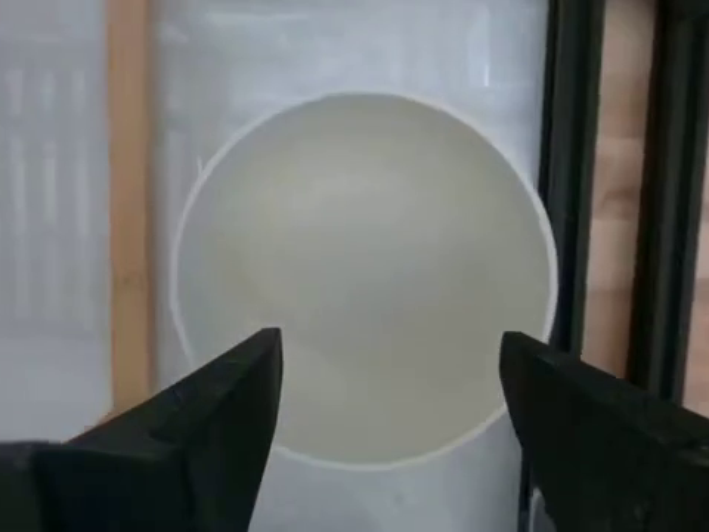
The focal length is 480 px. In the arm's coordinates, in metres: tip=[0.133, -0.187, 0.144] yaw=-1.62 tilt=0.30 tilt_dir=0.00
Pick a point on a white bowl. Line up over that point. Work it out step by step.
White bowl: pixel (365, 241)
Spot straight below the gripper: (372, 283)
Offset right in the picture ≈ -0.004 m
Offset up in the picture ≈ 0.024 m
Picture right, in the arm's axes = (cos(yaw), sin(yaw)) = (cos(-1.62), sin(-1.62)) = (-0.049, -0.999)
Picture up, in the arm's axes = (-sin(yaw), cos(yaw)) = (0.999, -0.049)
Move = offset right * picture right + offset up * picture up = -0.004 * (-0.049, -0.999) + 0.024 * (0.999, -0.049) = (0.024, 0.003) m
New position = tip + move = (0.133, -0.187) + (0.024, 0.003) = (0.157, -0.184) m
Distance to move = sqrt(0.024^2 + 0.003^2) = 0.024 m
Lined up to begin with (within 0.02 m)? 0.024 >= 0.02, so no
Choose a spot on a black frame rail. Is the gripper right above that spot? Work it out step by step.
Black frame rail: pixel (663, 266)
Spot straight below the gripper: (372, 283)
Offset right in the picture ≈ 0.147 m
Offset up in the picture ≈ 0.011 m
Picture right, in the arm's axes = (cos(yaw), sin(yaw)) = (cos(-1.62), sin(-1.62)) = (-0.049, -0.999)
Picture up, in the arm's axes = (-sin(yaw), cos(yaw)) = (0.999, -0.049)
Move = offset right * picture right + offset up * picture up = 0.147 * (-0.049, -0.999) + 0.011 * (0.999, -0.049) = (0.004, -0.147) m
New position = tip + move = (0.133, -0.187) + (0.004, -0.147) = (0.137, -0.334) m
Distance to move = sqrt(0.004^2 + (-0.147)^2) = 0.147 m
Lined up (within 0.02 m)? 0.147 >= 0.02, so no
